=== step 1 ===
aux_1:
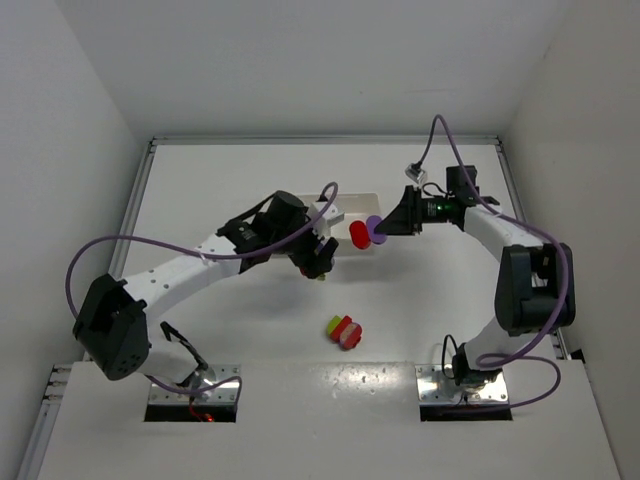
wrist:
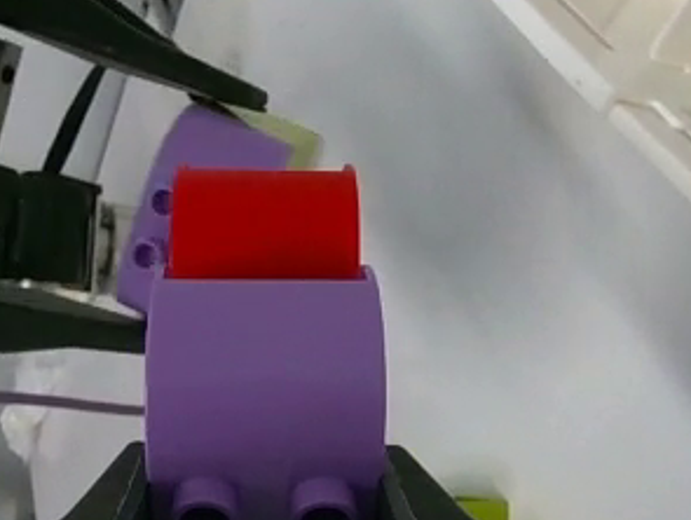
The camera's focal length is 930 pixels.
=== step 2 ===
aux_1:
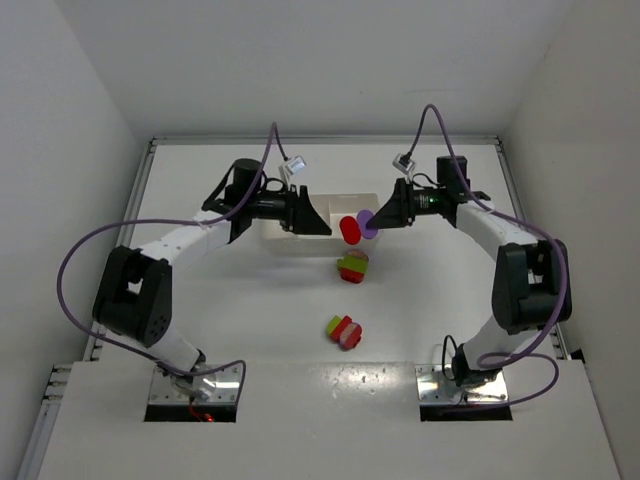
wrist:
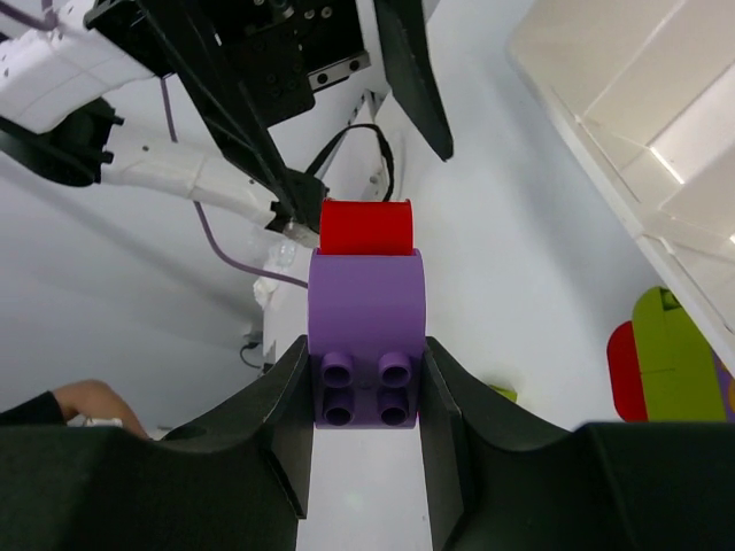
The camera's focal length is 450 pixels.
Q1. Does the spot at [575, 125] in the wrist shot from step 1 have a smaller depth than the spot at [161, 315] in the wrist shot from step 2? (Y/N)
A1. Y.

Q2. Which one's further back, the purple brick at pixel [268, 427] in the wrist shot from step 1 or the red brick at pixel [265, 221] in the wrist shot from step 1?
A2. red brick

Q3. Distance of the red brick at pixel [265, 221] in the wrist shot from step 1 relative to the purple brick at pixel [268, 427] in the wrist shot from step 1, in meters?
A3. 0.041

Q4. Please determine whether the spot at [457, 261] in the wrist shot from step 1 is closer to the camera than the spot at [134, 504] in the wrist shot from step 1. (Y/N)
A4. N.

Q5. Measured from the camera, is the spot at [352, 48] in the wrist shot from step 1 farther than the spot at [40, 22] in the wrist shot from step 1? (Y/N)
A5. Y.

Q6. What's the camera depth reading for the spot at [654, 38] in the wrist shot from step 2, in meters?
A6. 0.245

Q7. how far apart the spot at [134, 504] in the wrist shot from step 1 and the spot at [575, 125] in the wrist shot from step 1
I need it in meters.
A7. 0.289

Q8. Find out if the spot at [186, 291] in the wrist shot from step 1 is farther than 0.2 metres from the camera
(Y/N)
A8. N.

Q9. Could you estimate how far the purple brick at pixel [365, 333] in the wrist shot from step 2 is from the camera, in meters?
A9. 0.121

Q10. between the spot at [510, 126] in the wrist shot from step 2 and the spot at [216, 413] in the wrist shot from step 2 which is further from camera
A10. spot at [510, 126] in the wrist shot from step 2

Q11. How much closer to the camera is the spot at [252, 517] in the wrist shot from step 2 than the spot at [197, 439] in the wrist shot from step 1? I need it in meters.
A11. 0.054

